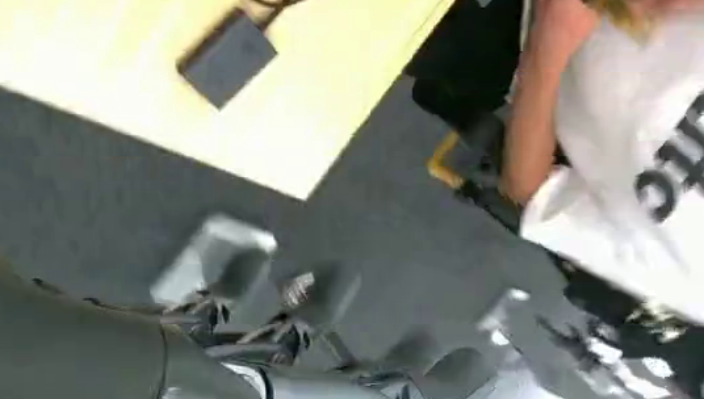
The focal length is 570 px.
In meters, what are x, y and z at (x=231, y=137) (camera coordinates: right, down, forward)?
(-0.110, -0.057, 0.515)

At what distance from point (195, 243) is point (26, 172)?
524mm

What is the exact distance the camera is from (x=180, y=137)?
48.1cm

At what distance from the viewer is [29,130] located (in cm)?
120.1

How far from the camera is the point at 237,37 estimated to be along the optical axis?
1.451 ft

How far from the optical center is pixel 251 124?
1.709 feet

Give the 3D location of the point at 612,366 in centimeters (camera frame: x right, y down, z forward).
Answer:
(89.7, 57.8, 196.6)

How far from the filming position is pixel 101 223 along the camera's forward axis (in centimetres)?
146.4

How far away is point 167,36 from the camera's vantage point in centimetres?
42.2

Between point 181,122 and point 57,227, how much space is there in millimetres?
1094

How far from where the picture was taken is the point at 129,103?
1.427 feet

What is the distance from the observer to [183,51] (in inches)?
17.21

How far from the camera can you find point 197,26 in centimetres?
43.4

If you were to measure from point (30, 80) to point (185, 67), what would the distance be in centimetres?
10.8

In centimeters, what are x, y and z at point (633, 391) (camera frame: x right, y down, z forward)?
(94.8, 64.9, 192.1)
